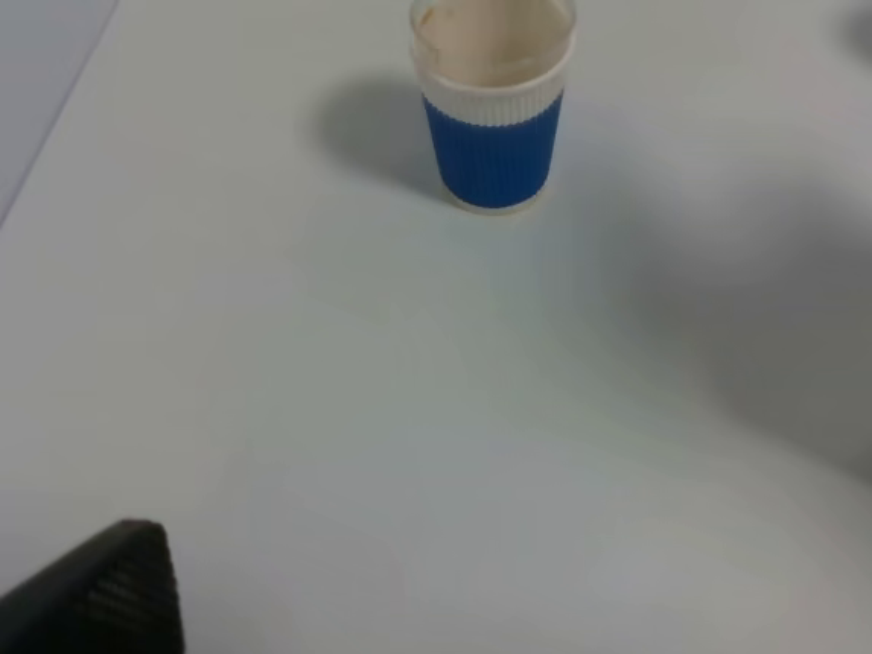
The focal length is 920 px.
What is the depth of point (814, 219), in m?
0.45
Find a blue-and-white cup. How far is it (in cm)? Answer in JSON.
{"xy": [489, 57], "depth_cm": 41.0}
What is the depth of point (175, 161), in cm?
47.4
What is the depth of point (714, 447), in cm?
36.7
